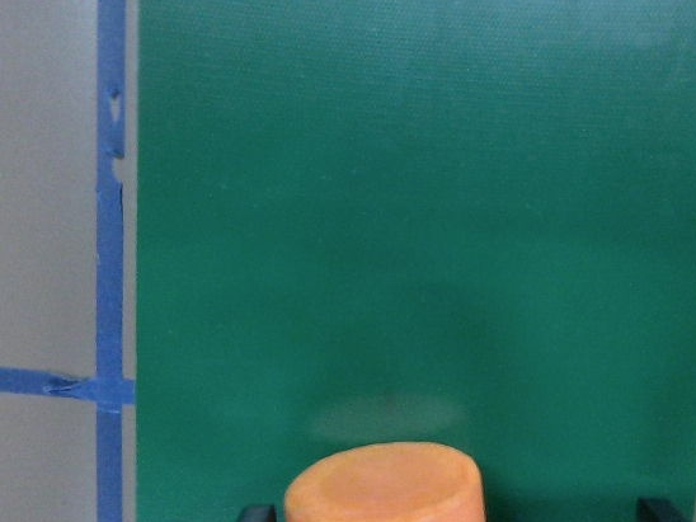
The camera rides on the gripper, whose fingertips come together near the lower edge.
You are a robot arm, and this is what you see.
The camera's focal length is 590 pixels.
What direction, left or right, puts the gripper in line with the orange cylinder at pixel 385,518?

Relative to the end effector, the orange cylinder at pixel 385,518 falls on the left.

